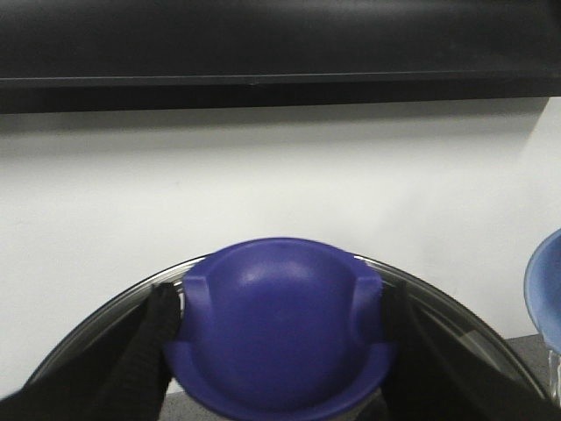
Of pixel (351,278) and pixel (175,350), which is a longer way from the camera? Format: JSON
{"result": "pixel (351,278)"}
How far back from the lens is pixel (110,52)? I need it in inches. Format: JSON
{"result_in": 11.4}
i need the depth for pixel (367,23)
I need it in inches. Format: JSON
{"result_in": 13.3}
